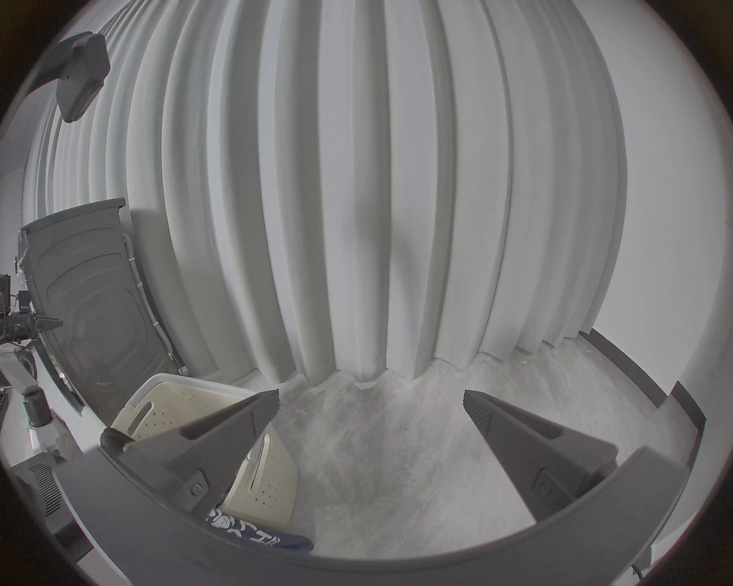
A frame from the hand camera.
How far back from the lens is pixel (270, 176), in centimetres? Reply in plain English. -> 46.2 centimetres, roughly.
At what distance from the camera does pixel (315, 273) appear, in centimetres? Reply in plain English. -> I'd say 61.7 centimetres.
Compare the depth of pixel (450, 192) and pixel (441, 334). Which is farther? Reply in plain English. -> Pixel (441, 334), by depth.
